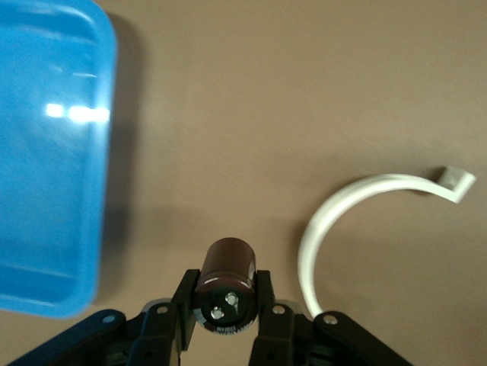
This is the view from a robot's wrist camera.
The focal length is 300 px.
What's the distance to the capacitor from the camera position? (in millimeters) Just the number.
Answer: 128
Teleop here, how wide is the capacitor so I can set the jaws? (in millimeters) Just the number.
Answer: 26
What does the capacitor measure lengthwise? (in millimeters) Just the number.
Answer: 48
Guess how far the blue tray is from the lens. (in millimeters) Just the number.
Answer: 266
